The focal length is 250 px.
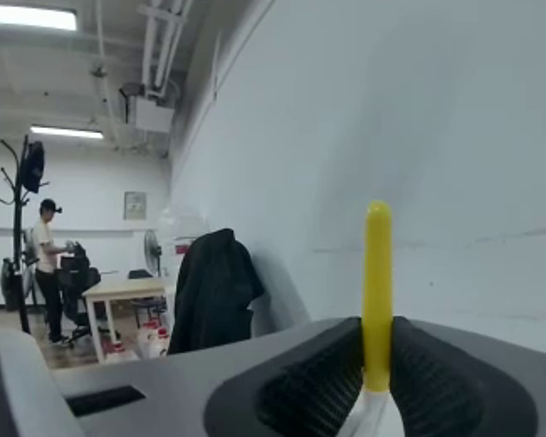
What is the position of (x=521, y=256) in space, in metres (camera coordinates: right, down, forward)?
(0.290, 0.058, 0.208)

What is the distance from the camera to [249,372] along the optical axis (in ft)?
0.245

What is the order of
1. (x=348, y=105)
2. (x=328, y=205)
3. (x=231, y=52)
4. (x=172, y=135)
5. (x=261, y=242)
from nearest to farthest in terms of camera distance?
1. (x=348, y=105)
2. (x=328, y=205)
3. (x=261, y=242)
4. (x=231, y=52)
5. (x=172, y=135)

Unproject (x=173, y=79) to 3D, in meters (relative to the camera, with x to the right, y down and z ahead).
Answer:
(-1.318, -1.625, 3.027)

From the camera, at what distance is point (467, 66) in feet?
0.833

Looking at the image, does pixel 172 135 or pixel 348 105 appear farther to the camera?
pixel 172 135

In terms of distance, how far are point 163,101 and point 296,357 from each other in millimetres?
3605

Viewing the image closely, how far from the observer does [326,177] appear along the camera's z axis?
58.4 cm

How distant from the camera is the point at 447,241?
308 mm

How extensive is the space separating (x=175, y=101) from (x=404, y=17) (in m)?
3.309

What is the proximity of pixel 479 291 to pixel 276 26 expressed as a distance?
3.717 ft

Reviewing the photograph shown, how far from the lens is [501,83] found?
211 mm

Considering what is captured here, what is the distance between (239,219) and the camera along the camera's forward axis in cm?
117.9

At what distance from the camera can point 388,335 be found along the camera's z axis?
3.65 inches

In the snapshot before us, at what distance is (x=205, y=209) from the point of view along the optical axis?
6.087 ft

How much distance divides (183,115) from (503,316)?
371.6 centimetres

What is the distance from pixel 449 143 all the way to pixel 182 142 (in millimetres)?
3448

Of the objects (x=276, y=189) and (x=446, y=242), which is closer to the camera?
(x=446, y=242)

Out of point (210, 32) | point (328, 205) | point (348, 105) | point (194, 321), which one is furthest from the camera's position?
point (210, 32)

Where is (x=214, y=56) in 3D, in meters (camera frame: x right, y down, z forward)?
(-0.564, -1.283, 1.956)

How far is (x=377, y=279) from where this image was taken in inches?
3.69

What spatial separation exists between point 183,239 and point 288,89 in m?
1.217
